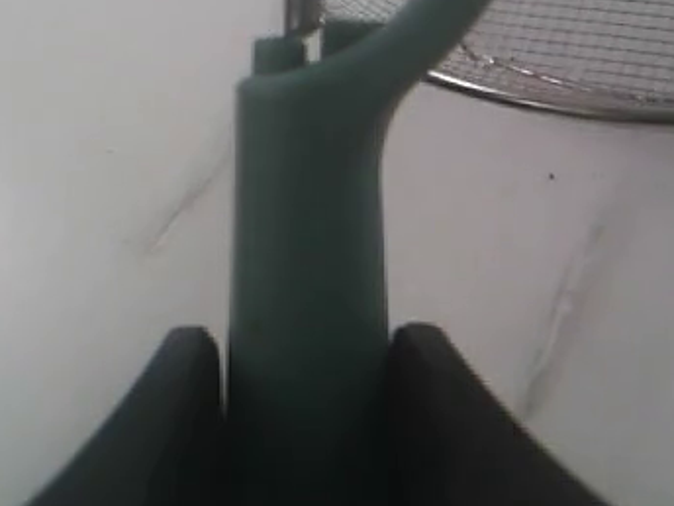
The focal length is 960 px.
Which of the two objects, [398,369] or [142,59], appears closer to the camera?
[398,369]

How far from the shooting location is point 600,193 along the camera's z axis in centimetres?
36.8

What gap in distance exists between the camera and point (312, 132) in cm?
10.7

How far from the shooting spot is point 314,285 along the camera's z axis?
10.6 cm

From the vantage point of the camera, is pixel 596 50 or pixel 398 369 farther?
pixel 596 50

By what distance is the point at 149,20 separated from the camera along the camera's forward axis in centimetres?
50.8

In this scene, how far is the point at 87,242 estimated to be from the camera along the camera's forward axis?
44.8 centimetres

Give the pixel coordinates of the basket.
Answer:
(588,99)

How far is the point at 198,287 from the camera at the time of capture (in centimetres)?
41.3

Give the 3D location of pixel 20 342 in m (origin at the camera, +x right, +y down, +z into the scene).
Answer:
(-0.142, 0.040, 0.435)

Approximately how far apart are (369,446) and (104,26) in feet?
1.498

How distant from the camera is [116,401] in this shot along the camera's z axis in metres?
0.402

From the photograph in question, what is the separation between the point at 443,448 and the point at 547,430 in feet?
0.845

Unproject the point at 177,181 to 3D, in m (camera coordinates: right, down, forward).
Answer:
(-0.074, -0.033, 0.446)

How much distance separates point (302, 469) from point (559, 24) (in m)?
0.339

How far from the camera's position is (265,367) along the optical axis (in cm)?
10.6

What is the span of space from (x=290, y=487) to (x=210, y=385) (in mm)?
17

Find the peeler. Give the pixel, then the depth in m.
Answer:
(314,248), 0.107 m

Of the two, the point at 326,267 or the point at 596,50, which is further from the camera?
the point at 596,50
